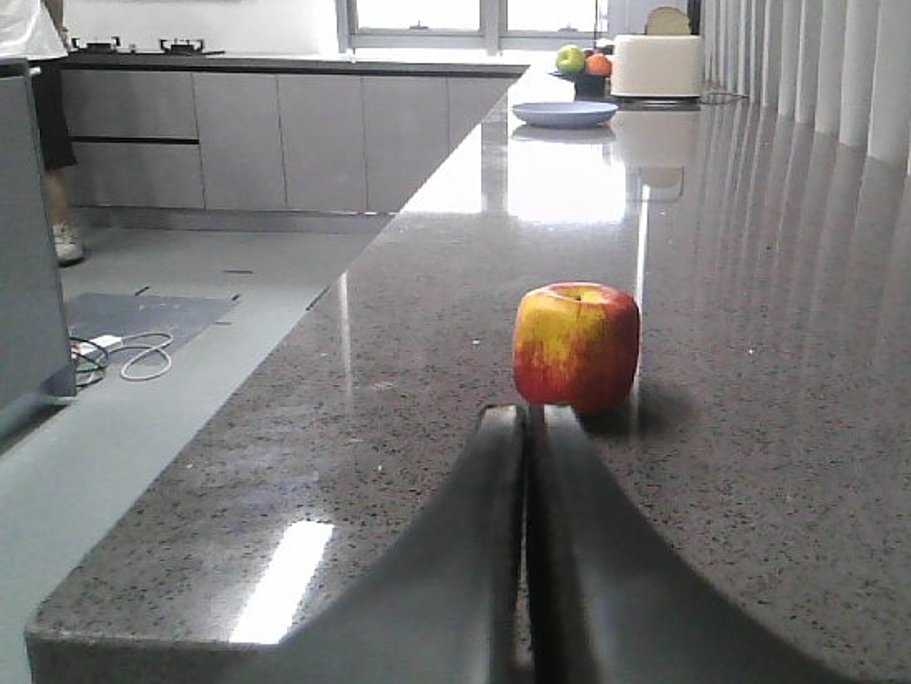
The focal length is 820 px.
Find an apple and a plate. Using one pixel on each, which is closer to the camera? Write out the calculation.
Apple: at (578, 347), depth ≈ 40.9 cm
Plate: at (565, 115), depth ≈ 161.1 cm
Compare the depths: 40.9 < 161.1
Closer to the camera: apple
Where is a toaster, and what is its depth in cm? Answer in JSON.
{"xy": [654, 63], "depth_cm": 209.4}
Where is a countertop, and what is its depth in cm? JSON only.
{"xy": [797, 437], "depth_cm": 41.6}
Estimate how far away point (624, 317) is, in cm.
41.9
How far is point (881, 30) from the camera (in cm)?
124.5
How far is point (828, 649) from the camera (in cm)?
27.5
